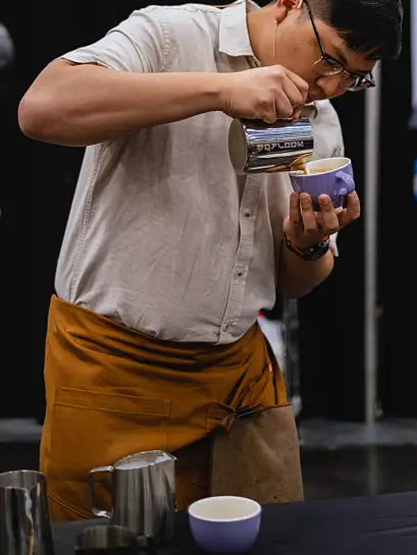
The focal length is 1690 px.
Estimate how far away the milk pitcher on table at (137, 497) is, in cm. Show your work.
Edges: (156, 450), (156, 544)
True span ≈ 12.3 cm
Span in the image = 544 - 450 = 94 px
Distance = focal length * true span / span in the image = 1690 * 12.3 / 94 = 221.1 cm
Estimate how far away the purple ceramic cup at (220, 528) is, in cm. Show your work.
Edges: (189, 522), (260, 522)
True span ≈ 9.2 cm
Span in the image = 260 - 189 = 71 px
Distance = focal length * true span / span in the image = 1690 * 9.2 / 71 = 219.0 cm
